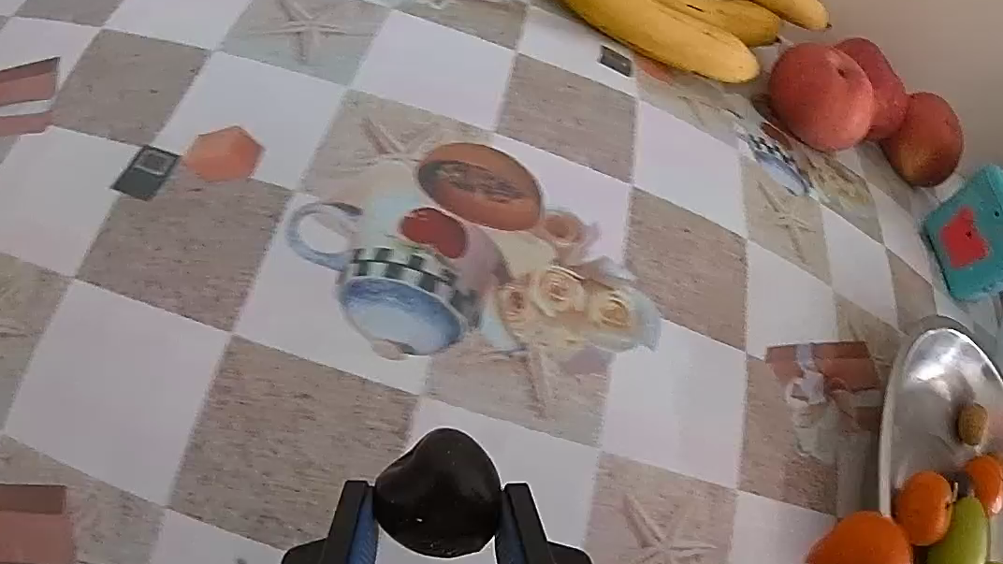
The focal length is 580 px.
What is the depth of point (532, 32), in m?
0.272
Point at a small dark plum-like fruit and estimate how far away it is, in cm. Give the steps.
Pixel: (437, 499)
Endpoints: (396, 539), (491, 460)
Size in the image = √((491 − 396)² + (539 − 460)²) = 124 px
Physical size ≈ 2.5 cm
Distance from the camera = focal length × physical size / size in the image = 580 × 2.5 / 124 = 11.7 cm
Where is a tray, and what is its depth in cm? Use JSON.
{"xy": [915, 432], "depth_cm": 23.7}
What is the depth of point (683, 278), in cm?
23.2
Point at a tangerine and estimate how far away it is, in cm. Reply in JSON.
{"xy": [864, 559], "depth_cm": 11.5}
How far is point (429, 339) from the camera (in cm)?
19.9
